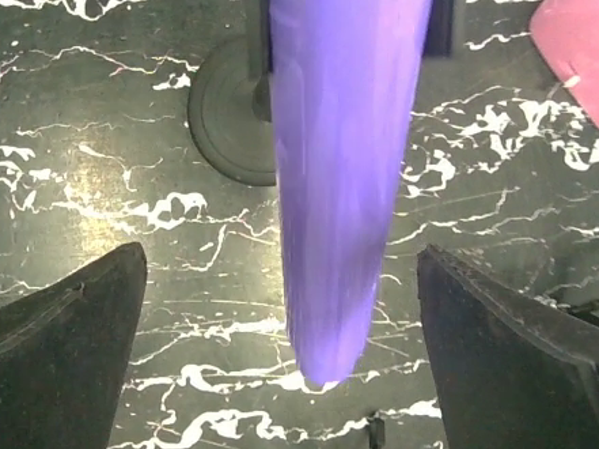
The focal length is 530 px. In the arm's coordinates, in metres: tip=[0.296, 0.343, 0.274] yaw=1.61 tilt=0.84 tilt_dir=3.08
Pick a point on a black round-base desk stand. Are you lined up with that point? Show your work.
Black round-base desk stand: at (227, 104)
Going straight down, the gripper lands at: (276, 251)
Error right in the image ≈ -0.012 m
Error up in the image ≈ 0.070 m
Image right, in the arm's axes = (cos(yaw), sin(yaw)) = (cos(1.61), sin(1.61)) = (-0.039, 0.999)
Image up, in the arm's axes = (-sin(yaw), cos(yaw)) = (-0.999, -0.039)
Move = error right · image right + error up · image up = -0.012 · (-0.039, 0.999) + 0.070 · (-0.999, -0.039) = (-0.069, -0.015) m
Target = tip + move = (0.296, 0.343) + (-0.069, -0.015) = (0.227, 0.328) m
Distance to move = √((-0.069)² + (-0.015)²) = 0.071 m
Lined up (within 0.02 m)? 0.071 ≥ 0.02, so no
